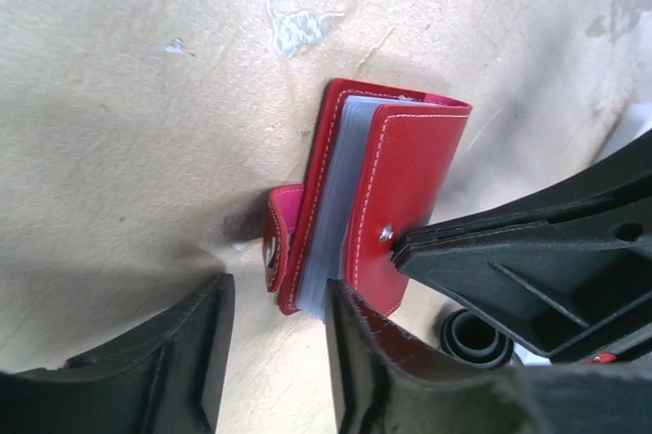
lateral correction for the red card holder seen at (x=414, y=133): Right.
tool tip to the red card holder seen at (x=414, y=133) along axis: 1.5 in.
